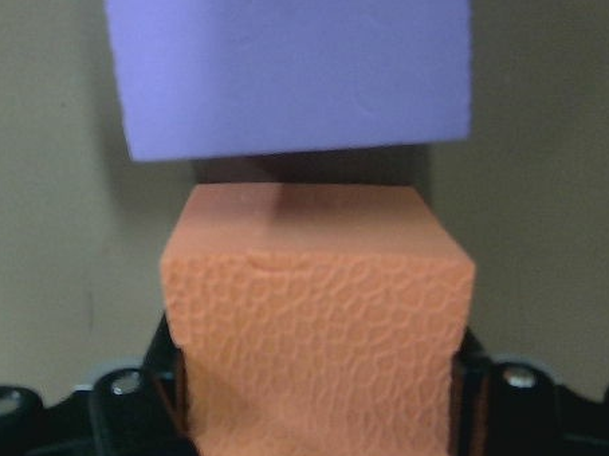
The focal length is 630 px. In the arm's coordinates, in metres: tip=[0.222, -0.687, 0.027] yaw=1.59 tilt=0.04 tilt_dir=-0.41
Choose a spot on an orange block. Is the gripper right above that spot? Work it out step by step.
Orange block: pixel (319, 297)
Where the gripper would land: (308, 320)
Error right in the picture ≈ 0.001 m
Error up in the picture ≈ 0.022 m
Picture right, in the arm's axes = (cos(yaw), sin(yaw)) = (cos(1.59), sin(1.59)) = (-0.019, 1.000)
Picture up, in the arm's axes = (-sin(yaw), cos(yaw)) = (-1.000, -0.019)
Move = error right · picture right + error up · picture up = 0.001 · (-0.019, 1.000) + 0.022 · (-1.000, -0.019) = (-0.022, 0.001) m
Goal = tip + move = (0.222, -0.687) + (-0.022, 0.001) = (0.200, -0.686) m
Distance to move = √((-0.022)² + 0.001²) = 0.022 m
Lined up (within 0.02 m)? 0.022 ≥ 0.02, so no
